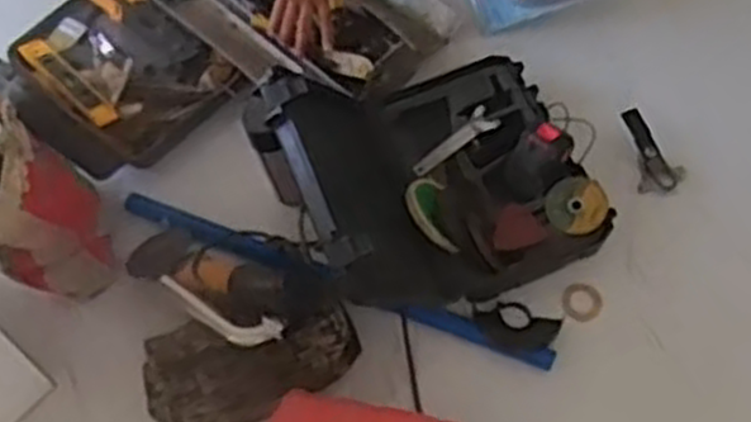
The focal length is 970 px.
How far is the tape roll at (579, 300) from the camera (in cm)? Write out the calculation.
Endpoints: (561, 302), (602, 302)
True span ≈ 6.1 cm
Apparent span = 602 - 561 = 41 px
Distance = focal length × true span / apparent span = 970 × 6.1 / 41 = 144.3 cm
